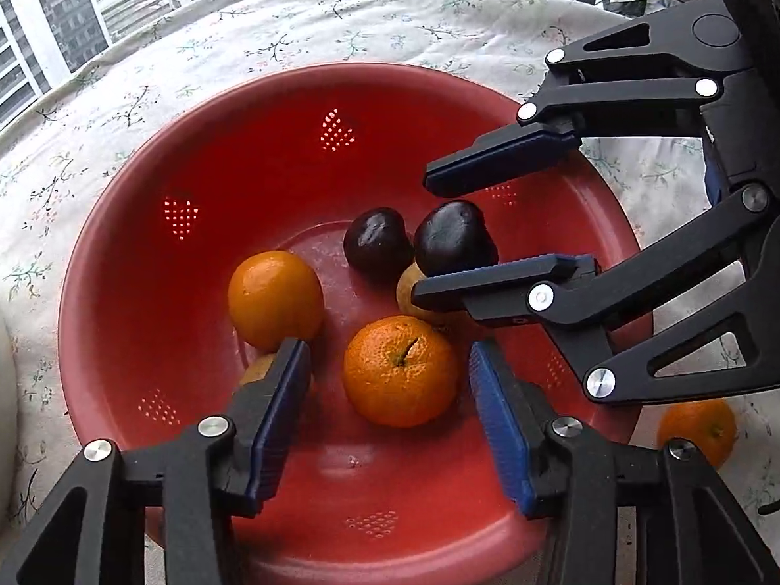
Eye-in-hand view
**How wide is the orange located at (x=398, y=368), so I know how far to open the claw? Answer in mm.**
Close to 38 mm.

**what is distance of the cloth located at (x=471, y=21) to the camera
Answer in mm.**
Approximately 316 mm.

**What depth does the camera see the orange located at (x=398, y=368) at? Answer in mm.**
127 mm, roughly.

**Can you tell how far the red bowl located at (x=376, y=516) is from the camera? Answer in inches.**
Somewhere near 4.1 in.

